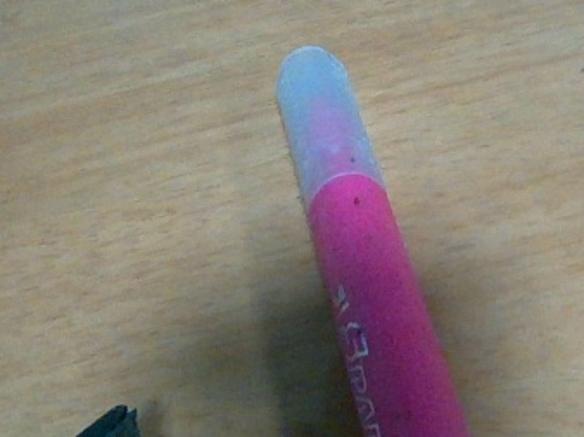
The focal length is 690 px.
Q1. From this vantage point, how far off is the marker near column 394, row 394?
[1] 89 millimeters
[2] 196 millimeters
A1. [1]

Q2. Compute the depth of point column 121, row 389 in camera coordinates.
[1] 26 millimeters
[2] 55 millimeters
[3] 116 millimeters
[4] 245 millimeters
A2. [3]

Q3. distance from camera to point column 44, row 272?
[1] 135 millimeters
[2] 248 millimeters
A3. [1]

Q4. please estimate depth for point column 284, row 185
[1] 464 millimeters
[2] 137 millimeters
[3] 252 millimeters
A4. [2]

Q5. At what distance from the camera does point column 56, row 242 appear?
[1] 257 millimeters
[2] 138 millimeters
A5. [2]

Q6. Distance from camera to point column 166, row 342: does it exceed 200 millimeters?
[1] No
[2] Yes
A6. [1]

